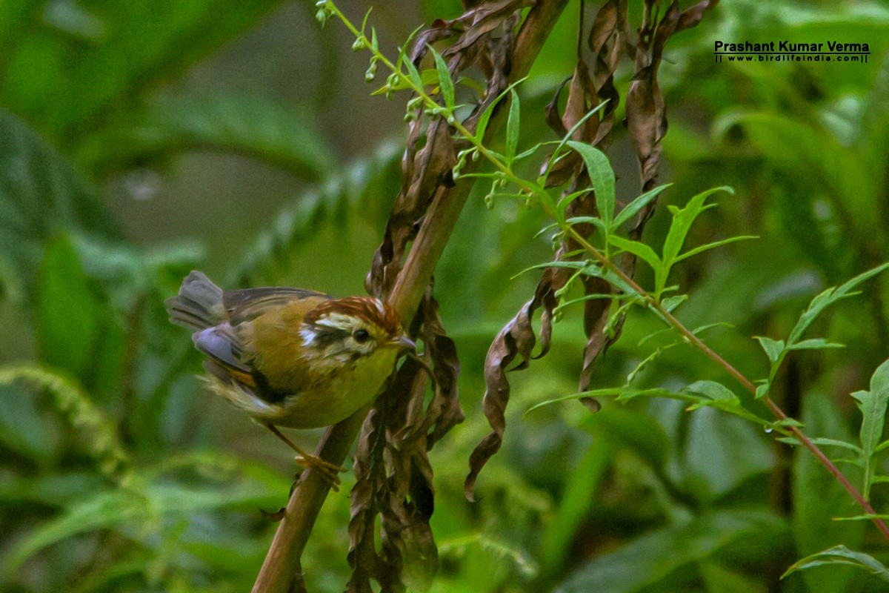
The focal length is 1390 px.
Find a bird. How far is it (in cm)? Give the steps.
Location: (290, 352)
Edge pixels: (170, 318), (385, 379)
Apparent size = √((385 − 170)² + (379 − 318)²) = 223 px
True size ≈ 8.2 cm
Distance = focal length × true size / apparent size = 1390 × 8.2 / 223 = 51.1 cm
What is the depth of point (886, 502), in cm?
52.5
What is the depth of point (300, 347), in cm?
50.8
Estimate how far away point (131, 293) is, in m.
0.746
